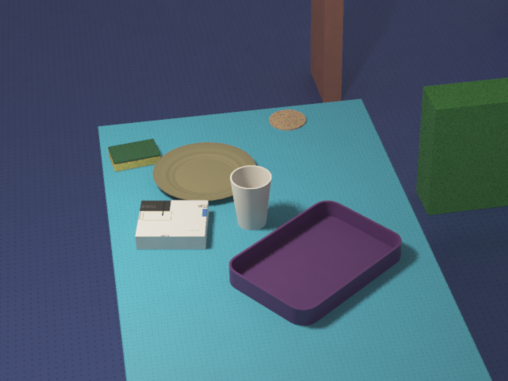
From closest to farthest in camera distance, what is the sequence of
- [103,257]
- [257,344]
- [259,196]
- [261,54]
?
[257,344], [259,196], [103,257], [261,54]

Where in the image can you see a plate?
[200, 171]

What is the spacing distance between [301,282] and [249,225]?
202 mm

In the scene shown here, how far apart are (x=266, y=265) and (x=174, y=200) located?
0.266m

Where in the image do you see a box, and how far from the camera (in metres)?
(172, 225), 2.456 metres

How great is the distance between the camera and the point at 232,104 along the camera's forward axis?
444.7 cm

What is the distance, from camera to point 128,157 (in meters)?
2.676

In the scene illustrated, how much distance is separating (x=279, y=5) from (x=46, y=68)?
1.046m

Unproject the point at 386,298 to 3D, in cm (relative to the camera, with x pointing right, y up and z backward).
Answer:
(25.4, -20.7, -230.6)

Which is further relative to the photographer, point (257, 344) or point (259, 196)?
point (259, 196)

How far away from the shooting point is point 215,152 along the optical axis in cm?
271.5

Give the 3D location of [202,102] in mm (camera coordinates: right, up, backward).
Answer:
(-192, 324, -4461)

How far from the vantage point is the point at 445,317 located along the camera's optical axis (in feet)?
7.414

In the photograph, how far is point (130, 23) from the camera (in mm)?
4990

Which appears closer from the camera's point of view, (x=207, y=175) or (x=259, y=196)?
(x=259, y=196)

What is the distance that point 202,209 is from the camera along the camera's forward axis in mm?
2496

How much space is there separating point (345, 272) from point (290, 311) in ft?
0.595

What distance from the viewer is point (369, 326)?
7.358 ft

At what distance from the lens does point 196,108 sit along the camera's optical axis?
443.0cm
